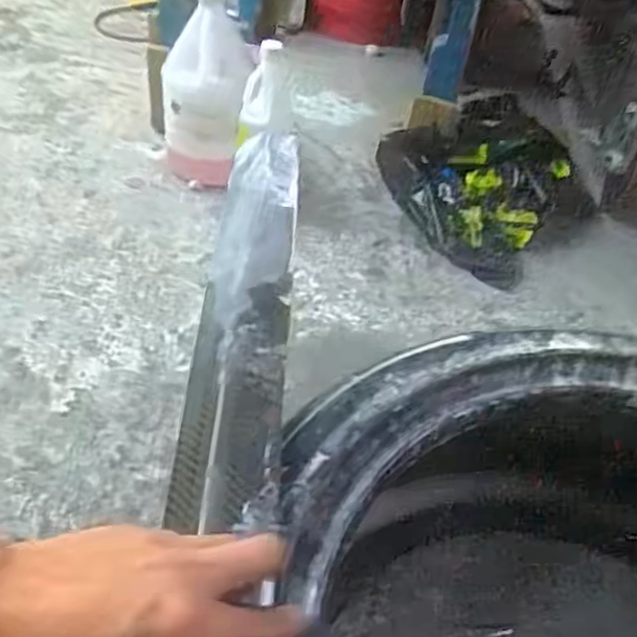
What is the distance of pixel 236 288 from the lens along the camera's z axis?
58.8 centimetres

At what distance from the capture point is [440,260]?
110.8cm

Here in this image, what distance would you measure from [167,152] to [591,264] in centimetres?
74.2

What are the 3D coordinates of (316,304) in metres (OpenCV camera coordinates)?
(-0.003, -0.019, 1.005)

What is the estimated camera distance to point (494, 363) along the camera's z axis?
0.586 m

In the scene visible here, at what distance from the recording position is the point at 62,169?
1.185 meters

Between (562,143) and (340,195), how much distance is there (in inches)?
14.90

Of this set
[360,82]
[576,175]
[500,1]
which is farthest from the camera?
[500,1]

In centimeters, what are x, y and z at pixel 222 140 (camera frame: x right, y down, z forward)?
(-15.5, -28.6, 113.3)

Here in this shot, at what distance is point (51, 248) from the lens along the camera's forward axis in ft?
3.393

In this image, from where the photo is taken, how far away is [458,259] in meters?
1.111

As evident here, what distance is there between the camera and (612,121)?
3.898 ft

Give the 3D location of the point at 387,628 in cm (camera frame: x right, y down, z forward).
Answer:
(6.4, 28.9, 65.8)

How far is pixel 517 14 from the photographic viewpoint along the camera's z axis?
7.887ft

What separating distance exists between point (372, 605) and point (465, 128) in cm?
80.6

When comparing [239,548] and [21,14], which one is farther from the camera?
[21,14]

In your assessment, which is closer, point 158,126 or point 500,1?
point 158,126

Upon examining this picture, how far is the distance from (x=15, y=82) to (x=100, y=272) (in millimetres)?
659

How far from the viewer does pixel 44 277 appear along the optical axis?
0.987 metres

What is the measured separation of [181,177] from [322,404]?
800 mm

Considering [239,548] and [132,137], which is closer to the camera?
[239,548]

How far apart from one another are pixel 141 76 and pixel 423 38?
2.320ft

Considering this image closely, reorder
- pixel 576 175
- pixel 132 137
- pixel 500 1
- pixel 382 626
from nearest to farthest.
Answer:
pixel 382 626, pixel 576 175, pixel 132 137, pixel 500 1
